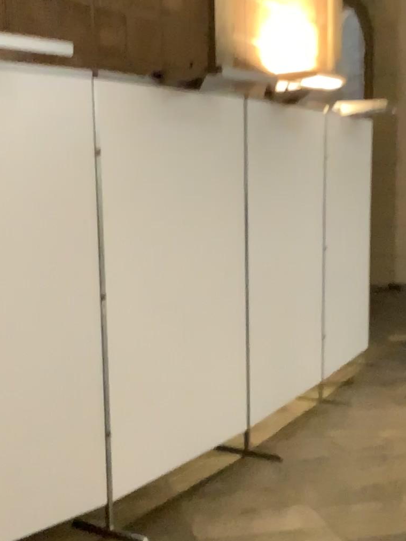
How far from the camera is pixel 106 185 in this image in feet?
11.8

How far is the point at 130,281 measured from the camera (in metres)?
3.77

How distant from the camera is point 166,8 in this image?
4440mm

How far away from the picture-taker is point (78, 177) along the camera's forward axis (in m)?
3.47

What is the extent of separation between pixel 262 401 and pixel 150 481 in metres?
1.13

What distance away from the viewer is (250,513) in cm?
386

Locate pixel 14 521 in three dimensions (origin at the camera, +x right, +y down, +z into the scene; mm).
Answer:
(-737, 981, 3321)

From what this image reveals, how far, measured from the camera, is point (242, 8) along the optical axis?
4.86 metres

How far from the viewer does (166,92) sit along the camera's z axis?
155 inches

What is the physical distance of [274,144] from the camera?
4.88 meters

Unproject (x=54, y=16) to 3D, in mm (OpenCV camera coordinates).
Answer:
(-641, -1093, 3747)

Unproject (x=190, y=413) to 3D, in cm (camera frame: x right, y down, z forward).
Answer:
(-6, 71, 426)

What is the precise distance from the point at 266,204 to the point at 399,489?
1.71 m

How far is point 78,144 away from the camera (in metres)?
3.45
